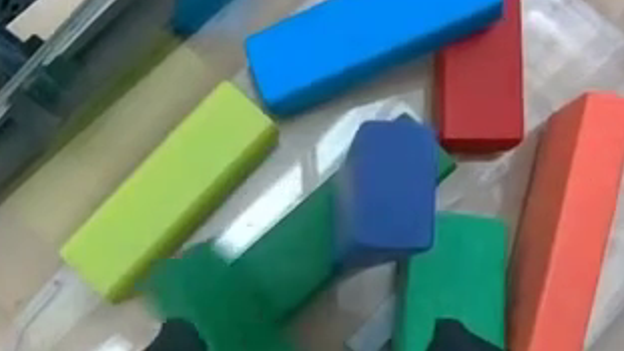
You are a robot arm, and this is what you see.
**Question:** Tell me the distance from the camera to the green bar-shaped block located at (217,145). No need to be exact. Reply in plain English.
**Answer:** 20 cm from the camera.

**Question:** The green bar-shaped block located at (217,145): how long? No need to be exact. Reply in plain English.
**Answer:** around 7 cm

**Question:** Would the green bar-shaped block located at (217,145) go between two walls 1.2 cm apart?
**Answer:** no

